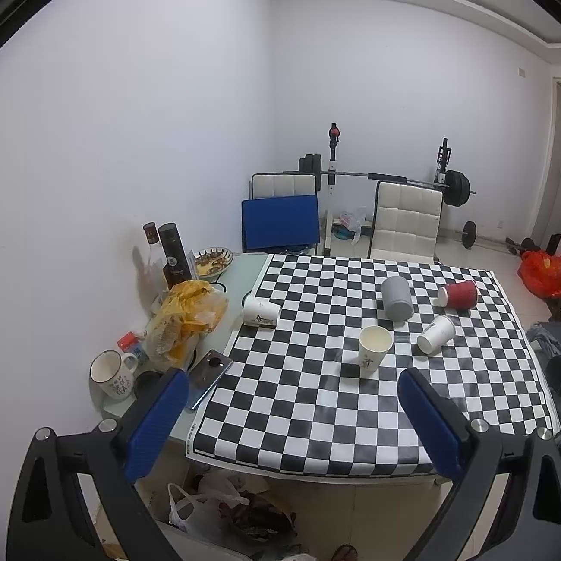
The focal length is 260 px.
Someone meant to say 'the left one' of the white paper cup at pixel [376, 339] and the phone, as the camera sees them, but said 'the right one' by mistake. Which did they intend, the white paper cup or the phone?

The phone.

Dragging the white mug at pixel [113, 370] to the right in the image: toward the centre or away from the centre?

Toward the centre.

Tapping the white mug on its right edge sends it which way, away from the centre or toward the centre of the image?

Away from the centre.

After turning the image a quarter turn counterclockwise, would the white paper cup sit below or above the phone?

Above.

